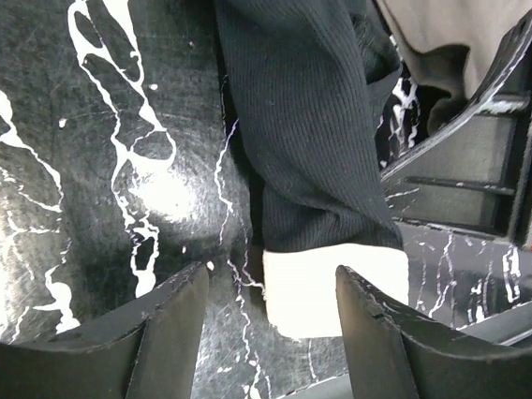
> How far left or right should I steer the arm to line up with the black cloth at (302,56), in mm? Tell me briefly.
Best guess: 11 mm right.
> Determine the axial distance between the fingertips and the black cloth. Measure in mm. Tell me briefly.
Something like 59 mm.
